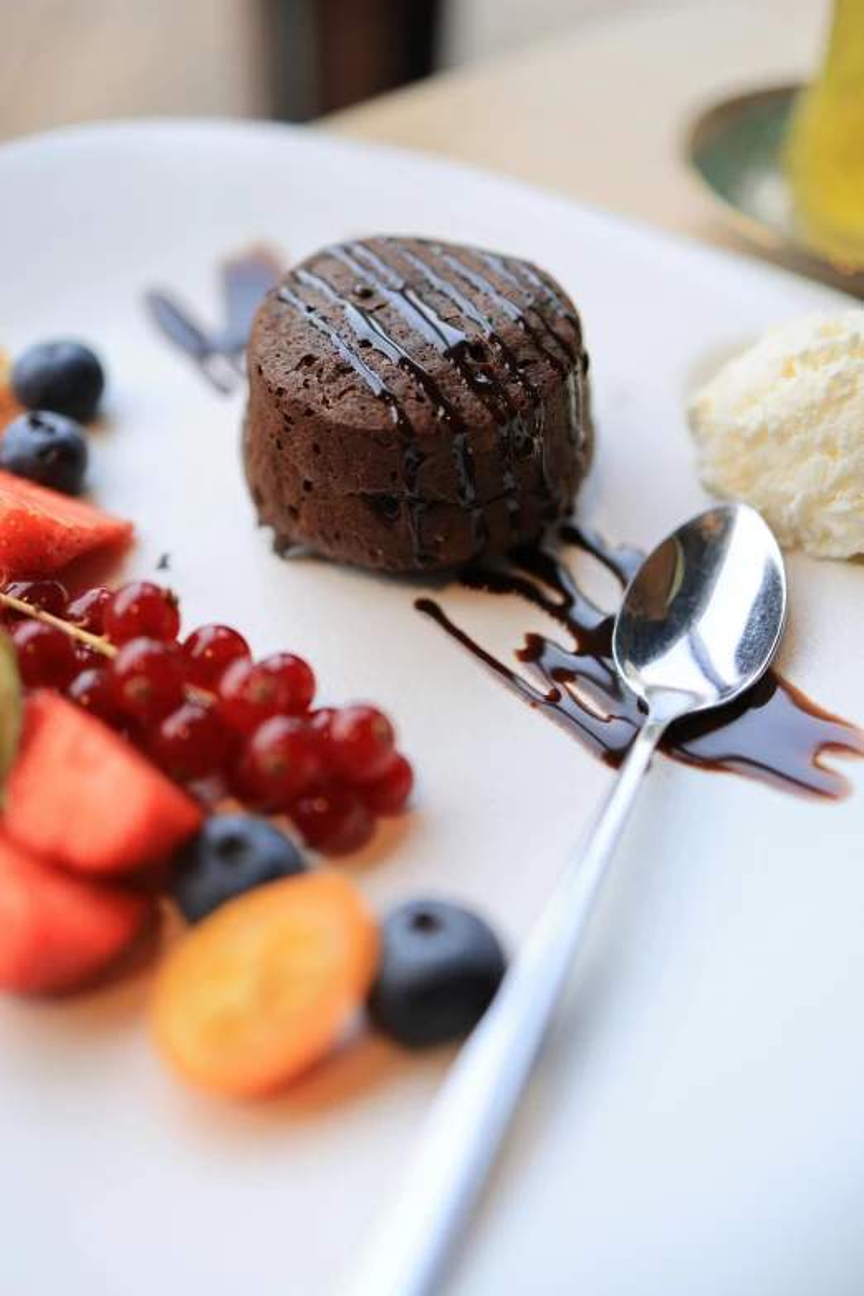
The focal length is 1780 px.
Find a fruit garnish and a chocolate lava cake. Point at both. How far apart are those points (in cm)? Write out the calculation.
Fruit garnish: pixel (265, 985), depth ≈ 21.6 cm
Chocolate lava cake: pixel (416, 404), depth ≈ 27.8 cm
Gap across the image ≈ 8.1 cm
Depth gap = 27.8 - 21.6 = 6.2 cm
Total distance = √(gap across the image² + depth gap²) = √(8.1² + 6.2²) = 10.2 cm
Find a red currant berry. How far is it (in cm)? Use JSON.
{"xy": [282, 760], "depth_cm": 24.1}
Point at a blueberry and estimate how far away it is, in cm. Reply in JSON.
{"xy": [434, 974], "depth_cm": 22.3}
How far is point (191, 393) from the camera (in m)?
0.34
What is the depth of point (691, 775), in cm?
26.0
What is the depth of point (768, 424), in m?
0.30
